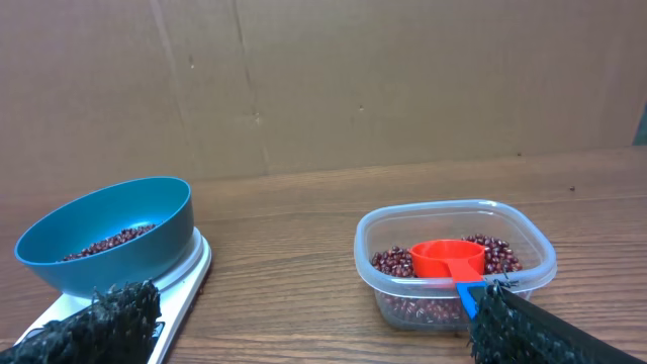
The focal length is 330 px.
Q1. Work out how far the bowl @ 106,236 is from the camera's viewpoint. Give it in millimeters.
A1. approx. 414 mm

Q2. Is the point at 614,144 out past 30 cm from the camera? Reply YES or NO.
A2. YES

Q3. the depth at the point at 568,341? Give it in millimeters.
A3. approx. 63 mm

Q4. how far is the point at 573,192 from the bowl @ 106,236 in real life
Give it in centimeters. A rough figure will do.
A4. approx. 63 cm

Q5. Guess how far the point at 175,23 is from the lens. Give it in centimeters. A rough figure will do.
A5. approx. 55 cm

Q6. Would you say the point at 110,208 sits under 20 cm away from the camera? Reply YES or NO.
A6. NO

